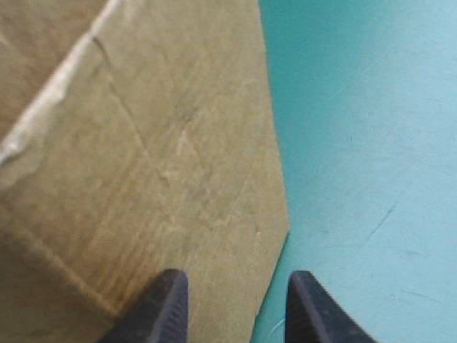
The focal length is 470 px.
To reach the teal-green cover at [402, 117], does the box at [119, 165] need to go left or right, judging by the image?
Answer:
right
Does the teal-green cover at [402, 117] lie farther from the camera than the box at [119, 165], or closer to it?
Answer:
farther
